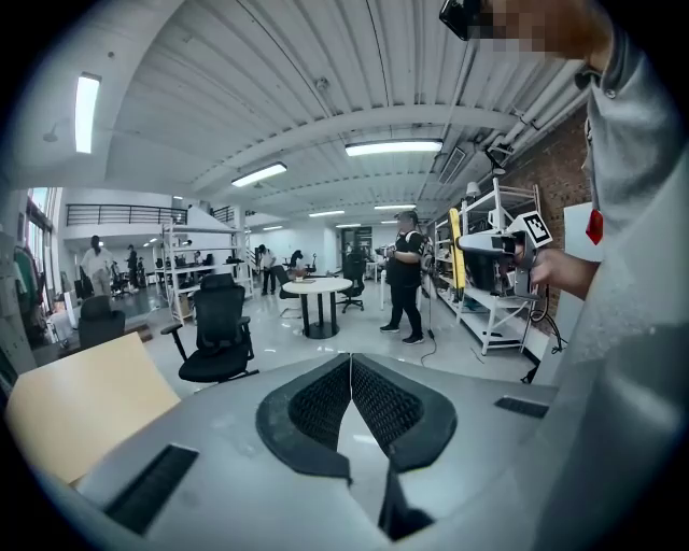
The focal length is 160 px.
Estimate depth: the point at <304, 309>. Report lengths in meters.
2.22
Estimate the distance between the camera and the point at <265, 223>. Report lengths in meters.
5.57
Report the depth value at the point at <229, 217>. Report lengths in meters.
6.66
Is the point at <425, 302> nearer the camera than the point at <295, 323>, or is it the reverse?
point at <295, 323>
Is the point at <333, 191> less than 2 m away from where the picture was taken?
No
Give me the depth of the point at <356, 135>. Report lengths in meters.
1.91
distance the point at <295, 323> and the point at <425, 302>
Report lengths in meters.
2.87
